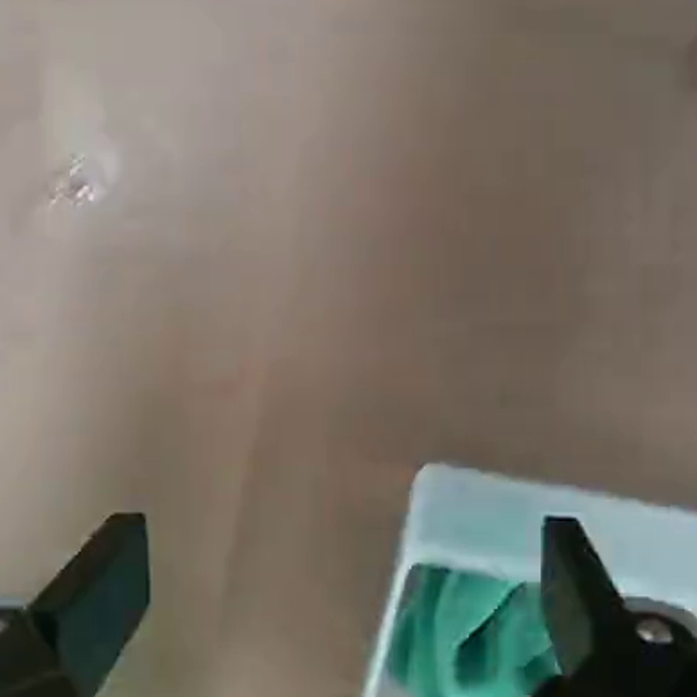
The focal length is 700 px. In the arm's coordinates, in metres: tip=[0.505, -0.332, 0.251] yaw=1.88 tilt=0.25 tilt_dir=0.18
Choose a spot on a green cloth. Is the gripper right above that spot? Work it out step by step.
Green cloth: pixel (473, 652)
Where the gripper would land: (392, 227)
Error right in the image ~ 0.053 m
Error up in the image ~ -0.272 m
Image right, in the arm's axes = (cos(yaw), sin(yaw)) = (cos(1.88), sin(1.88)) = (-0.304, 0.953)
Image up, in the arm's axes = (-sin(yaw), cos(yaw)) = (-0.953, -0.304)
Move = error right * image right + error up * image up = 0.053 * (-0.304, 0.953) + (-0.272) * (-0.953, -0.304) = (0.243, 0.133) m
Target = tip + move = (0.505, -0.332) + (0.243, 0.133) = (0.748, -0.199) m
Length of the move = sqrt(0.243**2 + 0.133**2) = 0.277 m
Lined up (within 0.02 m)? 0.277 >= 0.02, so no
